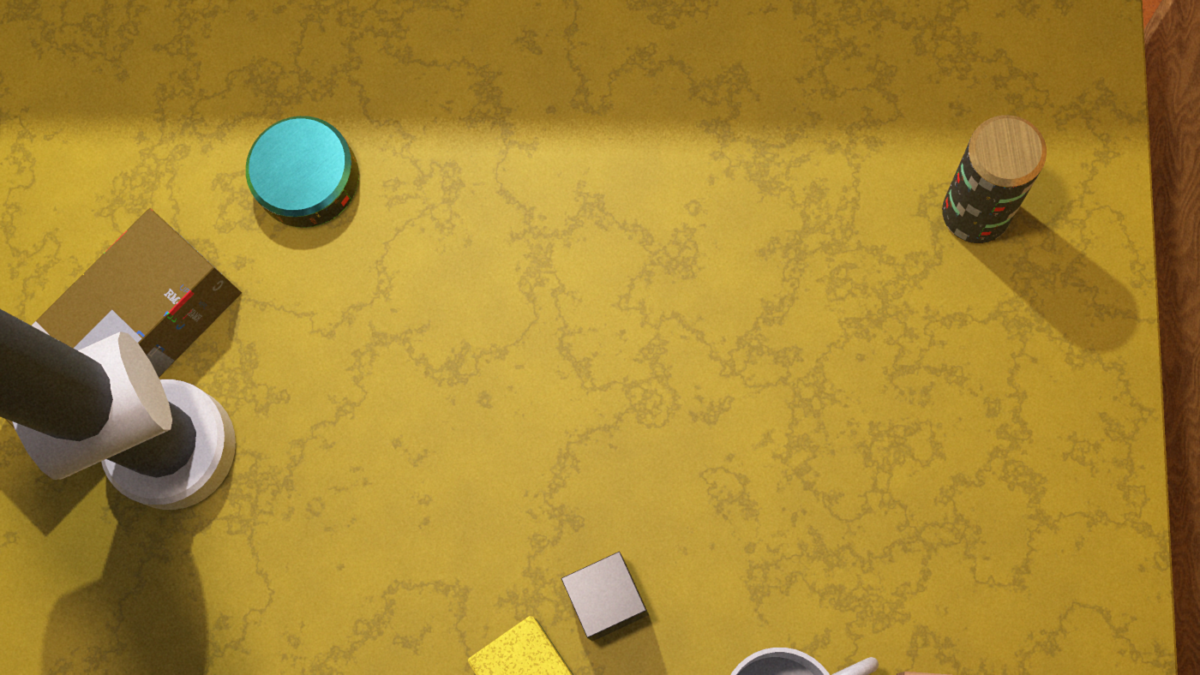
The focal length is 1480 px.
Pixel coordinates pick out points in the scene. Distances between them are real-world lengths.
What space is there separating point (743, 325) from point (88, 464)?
1.598ft

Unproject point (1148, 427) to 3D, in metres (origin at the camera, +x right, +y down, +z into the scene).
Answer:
(0.407, 0.067, 1.100)

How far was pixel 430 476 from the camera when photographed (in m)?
1.132

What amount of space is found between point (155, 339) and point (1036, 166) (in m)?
0.655

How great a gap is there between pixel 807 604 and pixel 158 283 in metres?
0.540

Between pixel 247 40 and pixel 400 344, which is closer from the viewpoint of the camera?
pixel 400 344

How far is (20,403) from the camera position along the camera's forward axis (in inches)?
33.76

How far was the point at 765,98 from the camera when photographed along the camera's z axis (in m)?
1.188

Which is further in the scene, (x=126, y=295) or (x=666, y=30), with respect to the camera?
(x=666, y=30)

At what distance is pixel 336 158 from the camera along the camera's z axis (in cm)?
116.6

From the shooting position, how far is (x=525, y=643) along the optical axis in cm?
107.0

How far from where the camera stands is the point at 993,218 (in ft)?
3.552

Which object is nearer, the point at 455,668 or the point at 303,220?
the point at 455,668

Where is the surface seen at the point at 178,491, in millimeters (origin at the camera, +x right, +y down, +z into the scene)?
(-315, 115, 1108)

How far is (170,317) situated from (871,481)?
540 mm

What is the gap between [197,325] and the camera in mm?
1158

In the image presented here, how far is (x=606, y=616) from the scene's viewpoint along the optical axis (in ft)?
3.443
